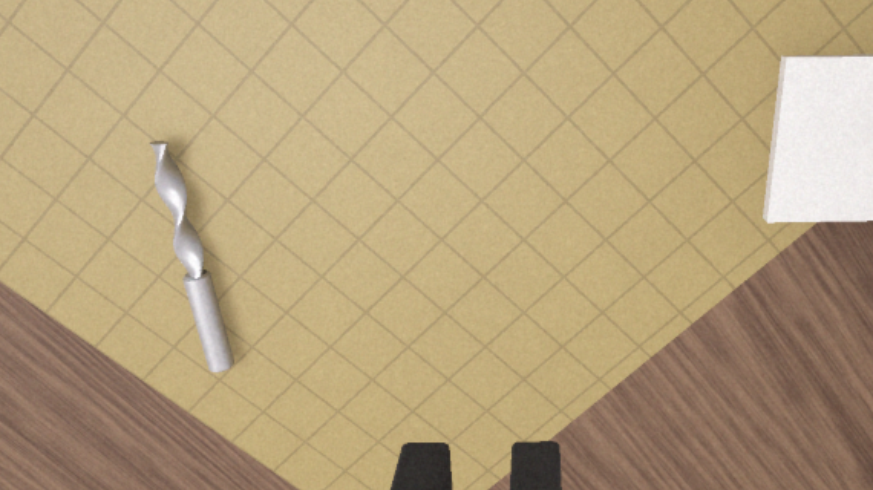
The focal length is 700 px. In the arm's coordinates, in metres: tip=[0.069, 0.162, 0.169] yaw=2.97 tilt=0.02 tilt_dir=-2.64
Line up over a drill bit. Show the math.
Drill bit: pixel (192, 262)
Going straight down, the gripper lands at: (509, 169)
Error right in the picture ≈ -0.131 m
Error up in the picture ≈ -0.036 m
Picture right, in the arm's axes = (cos(yaw), sin(yaw)) = (cos(2.97), sin(2.97)) = (-0.985, 0.171)
Picture up, in the arm's axes = (-sin(yaw), cos(yaw)) = (-0.171, -0.985)
Move = error right × picture right + error up × picture up = -0.131 × (-0.985, 0.171) + (-0.036) × (-0.171, -0.985) = (0.135, 0.013) m
New position = tip + move = (0.069, 0.162) + (0.135, 0.013) = (0.204, 0.175) m
Length of the move = √(0.135² + 0.013²) = 0.136 m
Lined up before moving (within 0.02 m)? 0.136 ≥ 0.02, so no
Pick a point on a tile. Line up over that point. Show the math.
Tile: pixel (858, 137)
Going straight down, the gripper lands at: (509, 169)
Error right in the picture ≈ 0.138 m
Error up in the picture ≈ 0.013 m
Picture right, in the arm's axes = (cos(yaw), sin(yaw)) = (cos(2.97), sin(2.97)) = (-0.985, 0.171)
Picture up, in the arm's axes = (-sin(yaw), cos(yaw)) = (-0.171, -0.985)
Move = error right × picture right + error up × picture up = 0.138 × (-0.985, 0.171) + 0.013 × (-0.171, -0.985) = (-0.138, 0.011) m
New position = tip + move = (0.069, 0.162) + (-0.138, 0.011) = (-0.069, 0.173) m
Length of the move = √((-0.138)² + 0.011²) = 0.138 m
Lined up before moving (within 0.02 m)? 0.138 ≥ 0.02, so no
